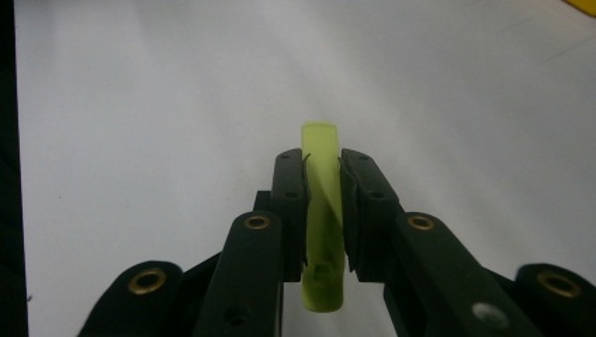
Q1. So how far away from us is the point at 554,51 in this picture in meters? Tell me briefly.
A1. The point at 554,51 sits 0.176 metres from the camera.

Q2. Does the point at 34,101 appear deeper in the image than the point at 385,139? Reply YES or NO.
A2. YES

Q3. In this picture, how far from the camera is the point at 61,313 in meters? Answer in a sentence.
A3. Looking through the camera, the point at 61,313 is about 0.119 metres away.

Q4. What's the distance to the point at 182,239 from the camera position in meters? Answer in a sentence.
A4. Measured from the camera, the point at 182,239 is 0.132 metres away.

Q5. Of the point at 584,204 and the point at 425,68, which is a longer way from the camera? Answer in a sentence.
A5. Looking at the point at 584,204 and the point at 425,68, the one further back is the point at 425,68.

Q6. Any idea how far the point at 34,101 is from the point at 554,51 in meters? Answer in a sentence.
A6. The point at 554,51 lies at a distance from the point at 34,101 of about 0.302 metres.

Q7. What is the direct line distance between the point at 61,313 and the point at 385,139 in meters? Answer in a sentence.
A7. The straight-line distance between the point at 61,313 and the point at 385,139 is 0.158 metres.

